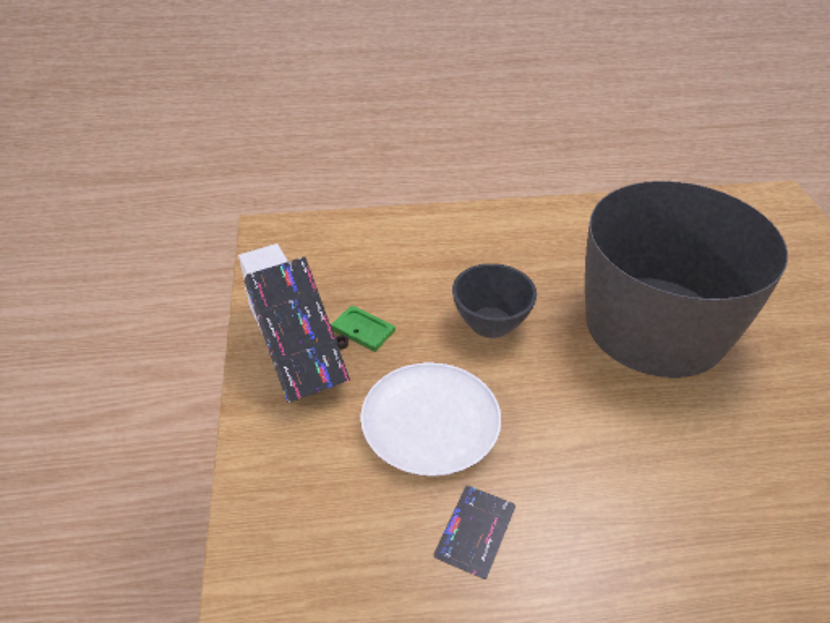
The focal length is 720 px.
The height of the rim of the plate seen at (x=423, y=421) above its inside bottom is 0.012 metres.
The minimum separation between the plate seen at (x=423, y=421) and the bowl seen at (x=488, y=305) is 0.057 metres.
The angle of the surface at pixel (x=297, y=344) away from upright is 50°.
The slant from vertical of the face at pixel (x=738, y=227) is 5°.
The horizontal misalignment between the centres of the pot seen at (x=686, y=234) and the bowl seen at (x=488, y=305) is 0.206 metres.
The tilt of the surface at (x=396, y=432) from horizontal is 0°.
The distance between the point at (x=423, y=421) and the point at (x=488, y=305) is 0.199 metres.
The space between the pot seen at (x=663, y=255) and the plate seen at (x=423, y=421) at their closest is 0.155 metres.
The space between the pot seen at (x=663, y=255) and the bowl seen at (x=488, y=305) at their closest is 0.058 metres.
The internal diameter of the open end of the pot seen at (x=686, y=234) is 0.210 metres.
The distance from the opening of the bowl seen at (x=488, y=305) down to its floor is 0.051 metres.
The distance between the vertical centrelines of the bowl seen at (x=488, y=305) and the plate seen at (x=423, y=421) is 0.175 metres.
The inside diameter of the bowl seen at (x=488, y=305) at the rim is 0.092 metres.
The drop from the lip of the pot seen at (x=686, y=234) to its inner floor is 0.139 metres.
